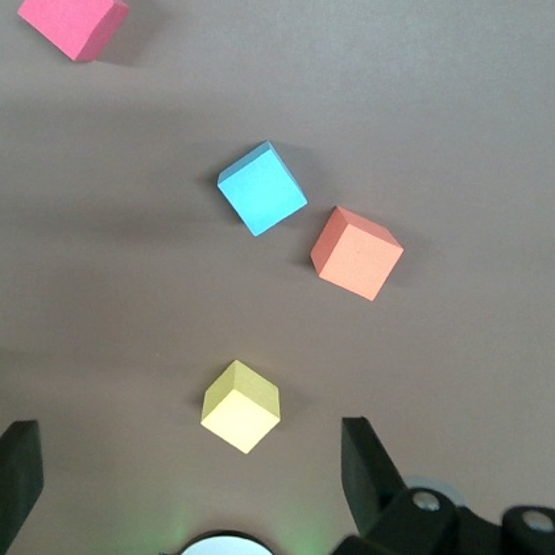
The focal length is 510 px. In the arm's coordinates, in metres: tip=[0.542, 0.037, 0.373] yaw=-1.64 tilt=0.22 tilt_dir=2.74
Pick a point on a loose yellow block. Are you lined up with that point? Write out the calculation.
Loose yellow block: at (240, 406)
Spot straight below the gripper: (235, 195)
Gap right in the image ~ 0.005 m
Gap up in the image ~ -0.229 m
Image right, in the arm's axes = (cos(yaw), sin(yaw)) = (cos(-1.64), sin(-1.64)) = (-0.069, -0.998)
Image up, in the arm's axes = (-sin(yaw), cos(yaw)) = (0.998, -0.069)
Move = gap right * image right + gap up * image up = 0.005 * (-0.069, -0.998) + (-0.229) * (0.998, -0.069) = (-0.229, 0.011) m
Goal = tip + move = (0.542, 0.037) + (-0.229, 0.011) = (0.313, 0.048) m
Distance to move = sqrt((-0.229)**2 + 0.011**2) = 0.229 m
Lined up (within 0.02 m)? 0.229 >= 0.02, so no
